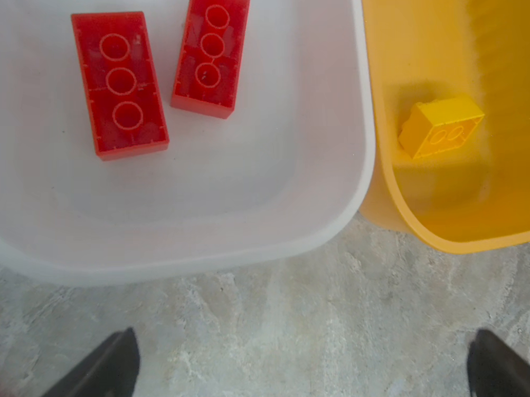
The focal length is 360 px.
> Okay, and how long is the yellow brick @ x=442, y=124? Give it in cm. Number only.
5.8
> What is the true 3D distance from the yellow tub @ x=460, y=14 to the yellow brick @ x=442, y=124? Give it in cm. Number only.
12.6
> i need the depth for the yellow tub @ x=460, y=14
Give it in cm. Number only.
30.2
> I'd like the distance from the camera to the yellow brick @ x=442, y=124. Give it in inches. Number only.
9.0
